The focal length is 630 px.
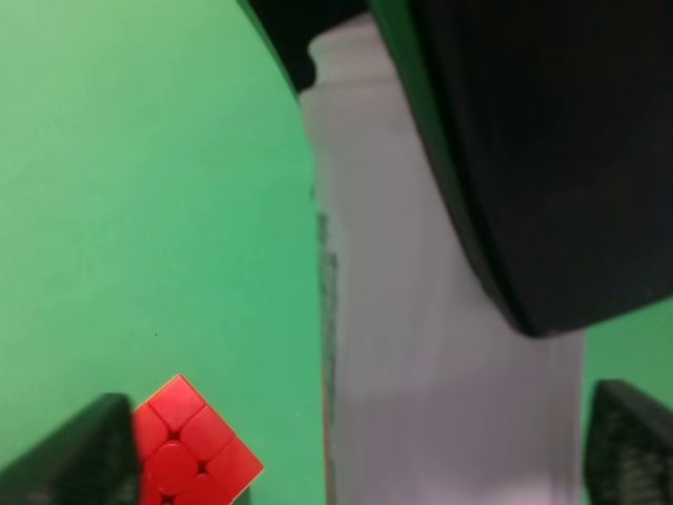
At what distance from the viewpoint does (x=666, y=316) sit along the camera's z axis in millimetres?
457

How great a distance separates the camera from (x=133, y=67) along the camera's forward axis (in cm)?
40.4

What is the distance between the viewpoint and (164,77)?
1.343 feet

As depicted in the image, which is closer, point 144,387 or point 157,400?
point 157,400

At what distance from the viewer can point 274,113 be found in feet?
1.40

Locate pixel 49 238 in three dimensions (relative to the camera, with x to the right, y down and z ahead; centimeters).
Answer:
(-15.1, -1.0, 34.0)

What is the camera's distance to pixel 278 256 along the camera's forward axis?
1.255 ft

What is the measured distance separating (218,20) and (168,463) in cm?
31.0

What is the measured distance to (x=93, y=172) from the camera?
36.5 cm

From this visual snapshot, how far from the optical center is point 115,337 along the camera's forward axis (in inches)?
12.94

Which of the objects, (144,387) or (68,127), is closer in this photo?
(144,387)

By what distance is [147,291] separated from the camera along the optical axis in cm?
34.4

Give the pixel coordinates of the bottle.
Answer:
(453, 368)

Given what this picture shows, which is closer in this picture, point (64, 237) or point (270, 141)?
point (64, 237)

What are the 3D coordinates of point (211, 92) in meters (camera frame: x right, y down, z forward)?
(-0.080, -0.108, 0.416)

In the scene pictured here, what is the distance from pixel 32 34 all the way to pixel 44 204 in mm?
122

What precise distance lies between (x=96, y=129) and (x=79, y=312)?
0.377 feet

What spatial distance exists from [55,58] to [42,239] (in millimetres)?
124
